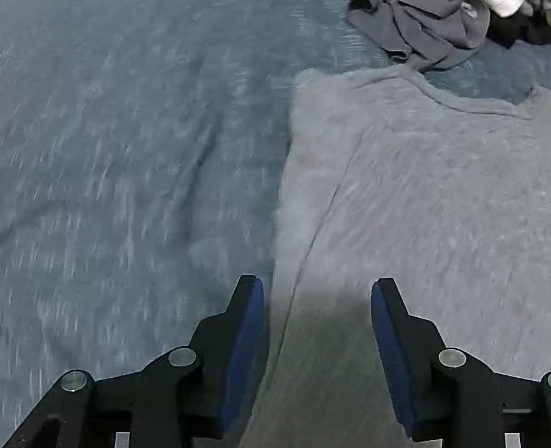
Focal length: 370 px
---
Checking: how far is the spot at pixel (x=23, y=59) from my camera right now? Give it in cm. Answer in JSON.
{"answer_cm": 23.0}
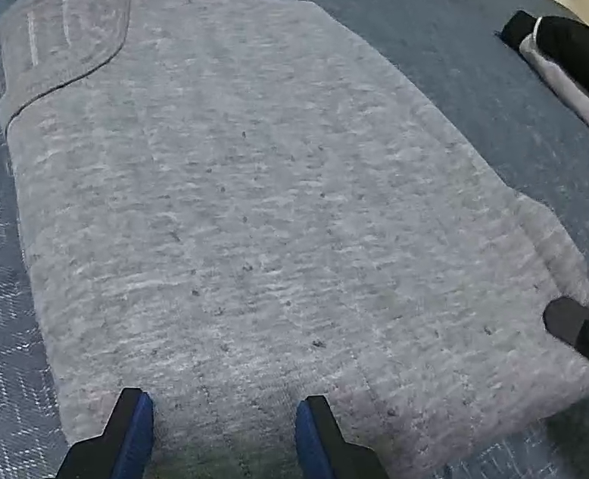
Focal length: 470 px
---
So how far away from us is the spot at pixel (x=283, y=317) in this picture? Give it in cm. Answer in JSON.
{"answer_cm": 14.7}
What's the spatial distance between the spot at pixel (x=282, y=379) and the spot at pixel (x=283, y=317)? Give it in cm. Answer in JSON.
{"answer_cm": 2.1}
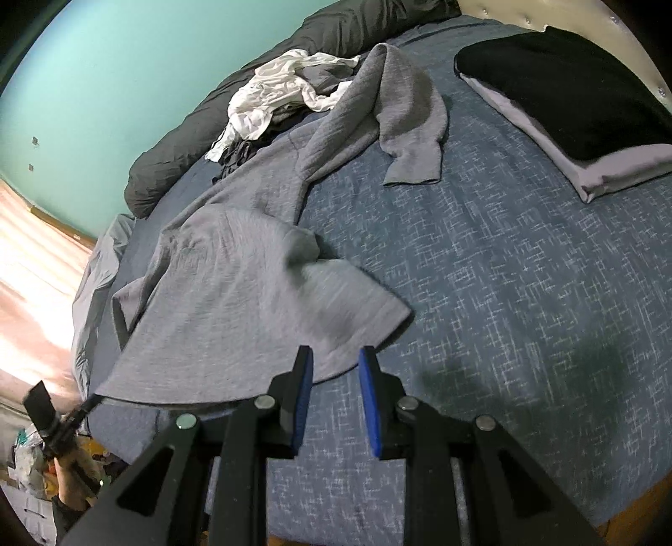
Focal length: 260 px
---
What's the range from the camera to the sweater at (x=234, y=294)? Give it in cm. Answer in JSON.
{"answer_cm": 35.3}
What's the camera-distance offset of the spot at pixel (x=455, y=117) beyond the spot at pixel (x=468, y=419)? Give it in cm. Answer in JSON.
{"answer_cm": 13.4}
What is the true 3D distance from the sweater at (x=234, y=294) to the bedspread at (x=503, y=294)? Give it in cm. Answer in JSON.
{"answer_cm": 33.0}
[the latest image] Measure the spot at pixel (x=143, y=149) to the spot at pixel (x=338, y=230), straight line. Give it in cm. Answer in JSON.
{"answer_cm": 152.7}
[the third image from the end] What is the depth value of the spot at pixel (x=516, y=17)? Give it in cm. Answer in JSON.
{"answer_cm": 31.6}
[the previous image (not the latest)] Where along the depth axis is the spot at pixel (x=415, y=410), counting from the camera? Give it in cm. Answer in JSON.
{"answer_cm": 13.9}
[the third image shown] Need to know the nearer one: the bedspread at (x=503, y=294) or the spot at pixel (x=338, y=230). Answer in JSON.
{"answer": "bedspread at (x=503, y=294)"}
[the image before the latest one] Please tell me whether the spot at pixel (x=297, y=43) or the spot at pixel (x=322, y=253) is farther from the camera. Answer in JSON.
{"answer": "spot at pixel (x=297, y=43)"}
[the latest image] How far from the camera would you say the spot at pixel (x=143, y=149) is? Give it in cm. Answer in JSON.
{"answer_cm": 103.4}
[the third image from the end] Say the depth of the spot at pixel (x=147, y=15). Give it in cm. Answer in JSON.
{"answer_cm": 26.3}
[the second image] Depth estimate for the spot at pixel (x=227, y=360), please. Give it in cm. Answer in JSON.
{"answer_cm": 13.2}
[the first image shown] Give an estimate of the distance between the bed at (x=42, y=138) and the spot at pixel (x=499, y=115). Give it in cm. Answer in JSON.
{"answer_cm": 34.7}
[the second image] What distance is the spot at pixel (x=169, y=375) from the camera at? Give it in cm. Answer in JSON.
{"answer_cm": 12.5}
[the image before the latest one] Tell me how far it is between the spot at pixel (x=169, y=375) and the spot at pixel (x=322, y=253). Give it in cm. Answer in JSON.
{"answer_cm": 7.1}
